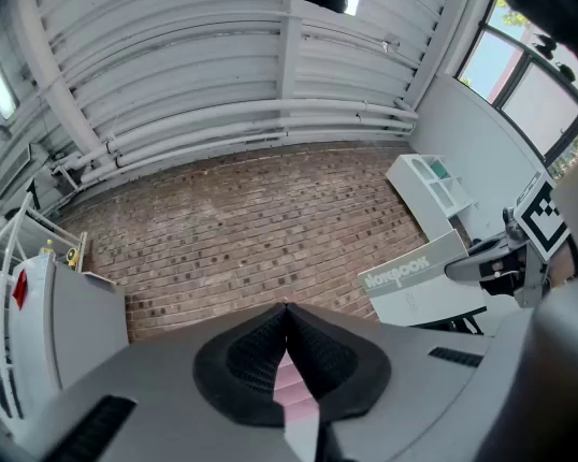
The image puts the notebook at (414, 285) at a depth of 22.9 cm.
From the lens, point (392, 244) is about 114.2 cm away.
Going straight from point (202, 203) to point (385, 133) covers 241.3 cm.
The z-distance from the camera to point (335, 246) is 108.2 cm.
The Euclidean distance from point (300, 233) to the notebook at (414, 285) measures 87.9 cm.
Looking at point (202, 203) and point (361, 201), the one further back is point (361, 201).
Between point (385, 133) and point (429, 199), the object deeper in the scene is point (385, 133).
